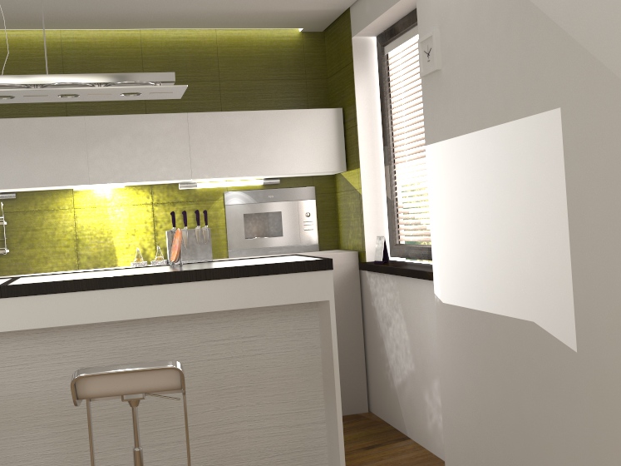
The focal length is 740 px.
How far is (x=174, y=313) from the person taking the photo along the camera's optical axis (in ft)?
10.7

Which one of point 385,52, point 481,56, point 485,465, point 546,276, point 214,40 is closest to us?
point 546,276

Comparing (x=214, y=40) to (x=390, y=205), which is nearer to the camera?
(x=390, y=205)

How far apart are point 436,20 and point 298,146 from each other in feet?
5.71

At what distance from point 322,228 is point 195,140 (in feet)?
3.83

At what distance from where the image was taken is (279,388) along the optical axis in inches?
142

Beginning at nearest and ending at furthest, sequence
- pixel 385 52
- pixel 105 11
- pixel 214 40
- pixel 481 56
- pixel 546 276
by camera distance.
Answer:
1. pixel 546 276
2. pixel 481 56
3. pixel 105 11
4. pixel 385 52
5. pixel 214 40

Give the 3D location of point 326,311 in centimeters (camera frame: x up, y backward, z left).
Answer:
(-38, -353, -7)

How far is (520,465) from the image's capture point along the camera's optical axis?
117 inches

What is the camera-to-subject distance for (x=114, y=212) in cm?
496

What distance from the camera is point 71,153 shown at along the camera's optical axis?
15.0 feet

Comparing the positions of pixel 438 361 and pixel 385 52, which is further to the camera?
pixel 385 52

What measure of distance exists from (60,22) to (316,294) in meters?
2.56

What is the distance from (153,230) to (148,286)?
72.4 inches

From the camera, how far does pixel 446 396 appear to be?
3.58 metres

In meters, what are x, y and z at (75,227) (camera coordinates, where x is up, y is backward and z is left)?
(0.04, -4.89, 1.58)

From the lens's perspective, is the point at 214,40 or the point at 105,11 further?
the point at 214,40

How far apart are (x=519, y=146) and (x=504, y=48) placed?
39 centimetres

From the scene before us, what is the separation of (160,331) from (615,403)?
2.00m

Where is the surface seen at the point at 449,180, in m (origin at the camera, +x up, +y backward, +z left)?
(0.24, -3.39, -0.63)

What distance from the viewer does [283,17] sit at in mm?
4906

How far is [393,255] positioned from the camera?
15.8 feet

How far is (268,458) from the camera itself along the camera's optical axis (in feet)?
11.8
